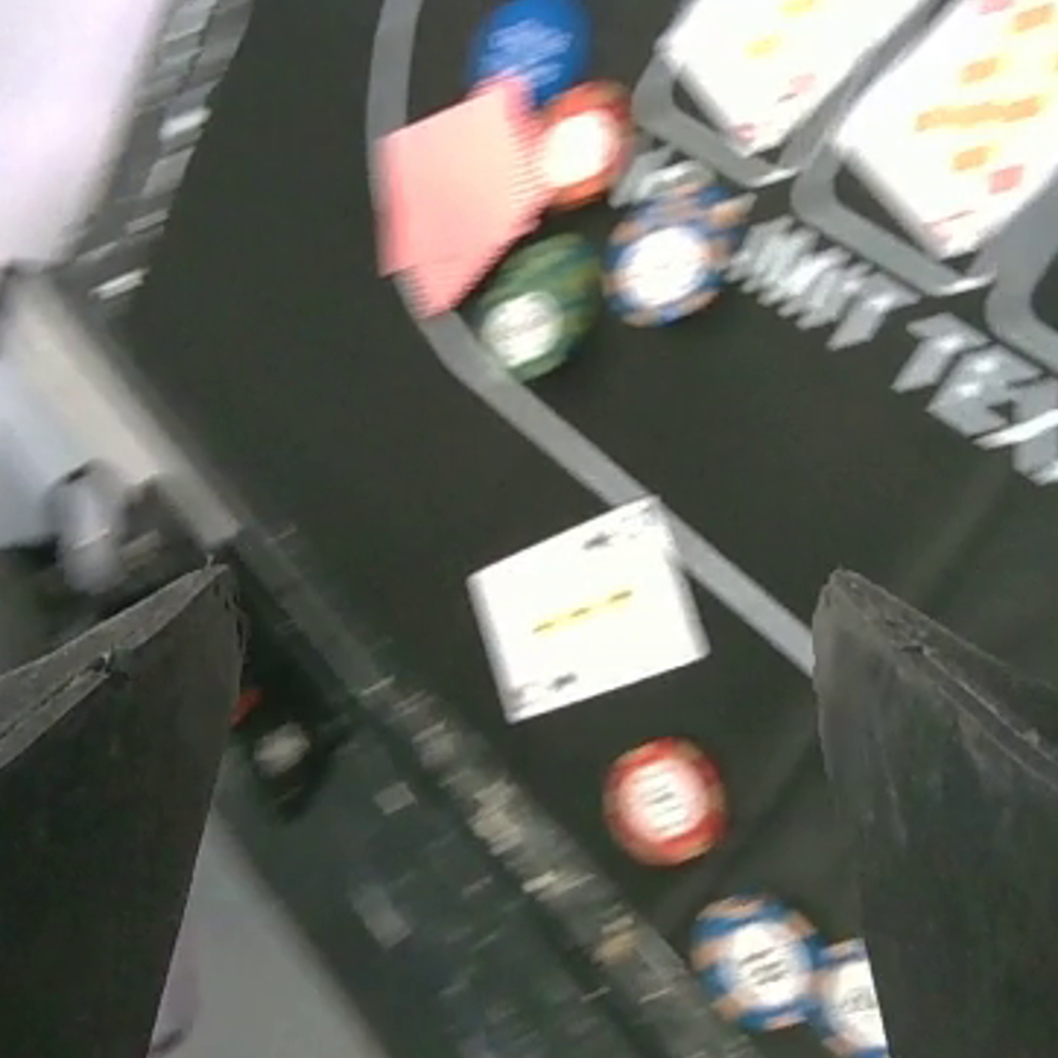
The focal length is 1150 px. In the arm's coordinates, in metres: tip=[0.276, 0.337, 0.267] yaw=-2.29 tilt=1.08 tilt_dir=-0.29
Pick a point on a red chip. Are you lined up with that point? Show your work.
Red chip: at (664, 799)
Going straight down, the gripper lands at: (1037, 557)
Offset right in the picture ≈ -0.127 m
Offset up in the picture ≈ -0.089 m
Picture right, in the arm's axes = (cos(yaw), sin(yaw)) = (cos(-2.29), sin(-2.29)) = (-0.659, -0.752)
Picture up, in the arm's axes = (-sin(yaw), cos(yaw)) = (0.752, -0.659)
Move = offset right × picture right + offset up × picture up = -0.127 × (-0.659, -0.752) + (-0.089) × (0.752, -0.659) = (0.017, 0.154) m
Goal = tip + move = (0.276, 0.337) + (0.017, 0.154) = (0.293, 0.491) m
Distance to move = √(0.017² + 0.154²) = 0.155 m
Lined up (within 0.02 m)? 0.155 ≥ 0.02, so no
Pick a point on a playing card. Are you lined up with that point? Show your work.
Playing card: at (1053, 45)
Going straight down, the gripper lands at: (1037, 557)
Offset right in the picture ≈ 0.010 m
Offset up in the picture ≈ 0.156 m
Picture right, in the arm's axes = (cos(yaw), sin(yaw)) = (cos(-2.29), sin(-2.29)) = (-0.659, -0.752)
Picture up, in the arm's axes = (-sin(yaw), cos(yaw)) = (0.752, -0.659)
Move = offset right × picture right + offset up × picture up = 0.010 × (-0.659, -0.752) + 0.156 × (0.752, -0.659) = (0.111, -0.110) m
Goal = tip + move = (0.276, 0.337) + (0.111, -0.110) = (0.387, 0.227) m
Distance to move = √(0.111² + (-0.110)²) = 0.156 m
Lined up (within 0.02 m)? 0.156 ≥ 0.02, so no
